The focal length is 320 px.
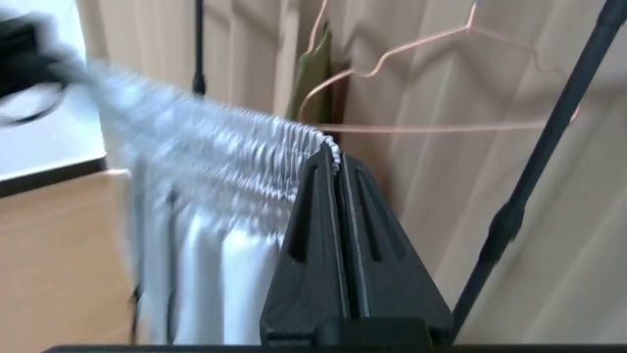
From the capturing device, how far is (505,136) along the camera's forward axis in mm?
537

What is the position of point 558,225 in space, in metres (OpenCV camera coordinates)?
(0.418, 0.085, 0.533)

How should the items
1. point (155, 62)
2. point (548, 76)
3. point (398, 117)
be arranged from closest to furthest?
1. point (548, 76)
2. point (398, 117)
3. point (155, 62)

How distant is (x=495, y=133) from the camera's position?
0.549 metres

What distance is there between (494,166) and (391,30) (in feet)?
0.992

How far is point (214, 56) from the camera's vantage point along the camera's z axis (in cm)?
89.1

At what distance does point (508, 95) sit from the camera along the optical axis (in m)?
0.517

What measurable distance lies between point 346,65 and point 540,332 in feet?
2.148

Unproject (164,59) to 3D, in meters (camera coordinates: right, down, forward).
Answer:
(-0.454, -0.355, 0.968)

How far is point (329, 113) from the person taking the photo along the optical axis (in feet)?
2.394

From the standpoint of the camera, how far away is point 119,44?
1.080 meters

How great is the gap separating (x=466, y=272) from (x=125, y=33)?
4.004 ft

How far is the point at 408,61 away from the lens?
59.6cm

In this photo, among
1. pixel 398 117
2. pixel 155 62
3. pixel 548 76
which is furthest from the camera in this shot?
pixel 155 62

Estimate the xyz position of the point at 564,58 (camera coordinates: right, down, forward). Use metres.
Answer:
(0.367, -0.170, 0.458)

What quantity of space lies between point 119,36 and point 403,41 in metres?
0.983

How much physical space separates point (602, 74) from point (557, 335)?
477mm

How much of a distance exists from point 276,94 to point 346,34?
9.37 inches

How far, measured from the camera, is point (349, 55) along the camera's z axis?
0.660 meters

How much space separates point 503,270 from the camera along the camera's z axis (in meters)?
0.616

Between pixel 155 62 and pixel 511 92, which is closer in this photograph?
pixel 511 92

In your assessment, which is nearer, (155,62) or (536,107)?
(536,107)
